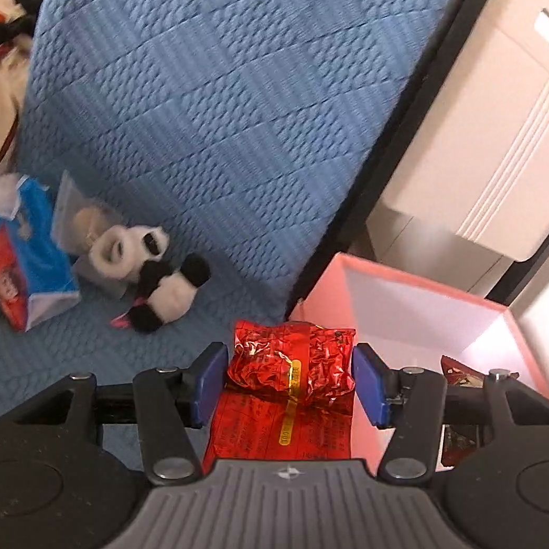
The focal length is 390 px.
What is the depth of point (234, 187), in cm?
39.5
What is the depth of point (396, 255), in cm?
118.5
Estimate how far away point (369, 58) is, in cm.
31.7
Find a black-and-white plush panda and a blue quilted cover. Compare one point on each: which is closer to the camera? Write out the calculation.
Black-and-white plush panda: pixel (167, 291), depth ≈ 38.0 cm
Blue quilted cover: pixel (216, 83), depth ≈ 32.6 cm
Comparison: 32.6 < 38.0
Closer to the camera: blue quilted cover
